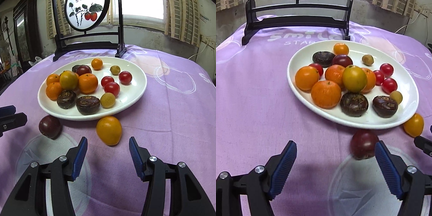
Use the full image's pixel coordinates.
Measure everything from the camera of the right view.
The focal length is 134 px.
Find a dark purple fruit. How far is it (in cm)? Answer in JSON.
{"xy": [363, 144], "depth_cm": 15.2}
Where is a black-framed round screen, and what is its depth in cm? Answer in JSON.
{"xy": [298, 20], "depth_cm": 36.8}
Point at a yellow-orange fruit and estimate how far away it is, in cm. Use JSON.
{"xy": [414, 124], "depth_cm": 18.7}
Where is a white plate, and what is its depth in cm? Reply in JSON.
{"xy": [405, 75], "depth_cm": 27.2}
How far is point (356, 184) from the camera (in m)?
0.15
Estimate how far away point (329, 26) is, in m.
0.39
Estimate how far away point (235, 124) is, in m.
0.16
